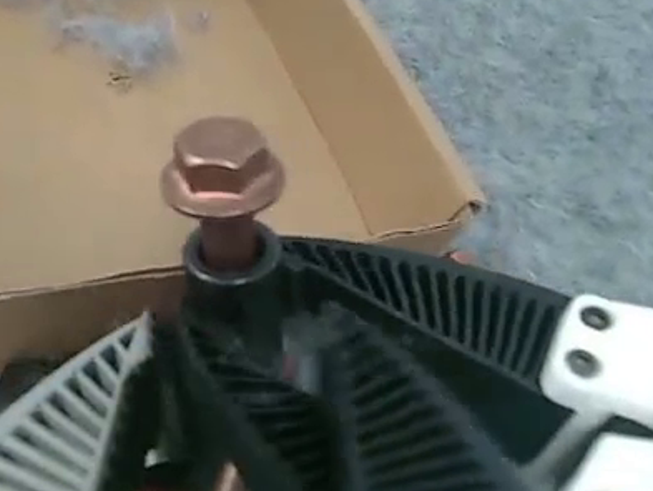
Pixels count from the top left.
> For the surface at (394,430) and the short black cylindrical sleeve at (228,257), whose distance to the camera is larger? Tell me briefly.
The short black cylindrical sleeve at (228,257) is further.
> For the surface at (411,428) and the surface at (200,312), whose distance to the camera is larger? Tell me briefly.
The surface at (200,312) is further.
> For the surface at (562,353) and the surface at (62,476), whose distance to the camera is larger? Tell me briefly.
The surface at (562,353) is further.
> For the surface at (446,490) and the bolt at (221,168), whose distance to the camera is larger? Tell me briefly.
The bolt at (221,168) is further.
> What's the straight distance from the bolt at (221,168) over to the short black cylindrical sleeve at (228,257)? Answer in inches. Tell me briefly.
0.7 inches or so.
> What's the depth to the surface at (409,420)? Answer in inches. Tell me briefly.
Its depth is about 3.9 inches.
